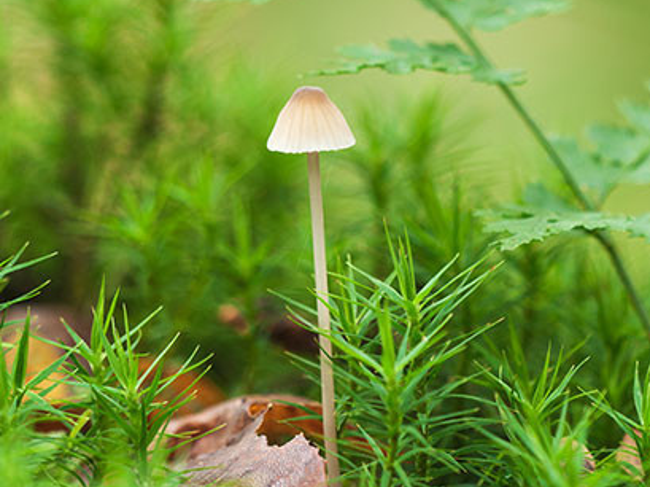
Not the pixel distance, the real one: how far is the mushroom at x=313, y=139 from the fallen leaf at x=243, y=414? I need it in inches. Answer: 1.9 inches
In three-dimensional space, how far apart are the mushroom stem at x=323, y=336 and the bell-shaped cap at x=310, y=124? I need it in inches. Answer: 1.2 inches
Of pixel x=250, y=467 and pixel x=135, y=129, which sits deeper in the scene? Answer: pixel x=135, y=129
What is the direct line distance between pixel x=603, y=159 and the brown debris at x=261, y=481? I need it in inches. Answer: 3.5 inches
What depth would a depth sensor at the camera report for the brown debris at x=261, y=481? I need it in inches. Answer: 7.5 inches
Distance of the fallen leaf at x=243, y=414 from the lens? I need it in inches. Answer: 8.3 inches
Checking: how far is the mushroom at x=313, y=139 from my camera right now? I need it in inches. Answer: 7.5 inches
